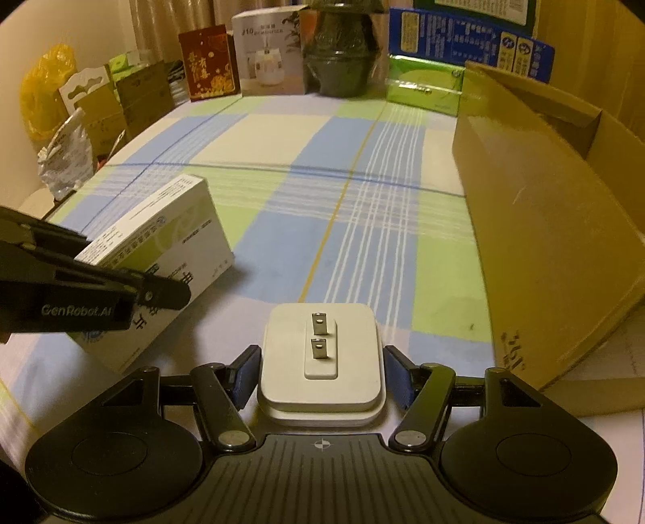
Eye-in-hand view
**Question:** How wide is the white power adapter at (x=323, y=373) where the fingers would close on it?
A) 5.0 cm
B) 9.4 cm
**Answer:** A) 5.0 cm

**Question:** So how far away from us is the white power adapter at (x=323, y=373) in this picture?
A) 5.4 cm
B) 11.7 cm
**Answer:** B) 11.7 cm

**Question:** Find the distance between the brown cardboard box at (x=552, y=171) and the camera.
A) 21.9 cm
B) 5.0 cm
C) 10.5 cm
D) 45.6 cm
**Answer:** C) 10.5 cm

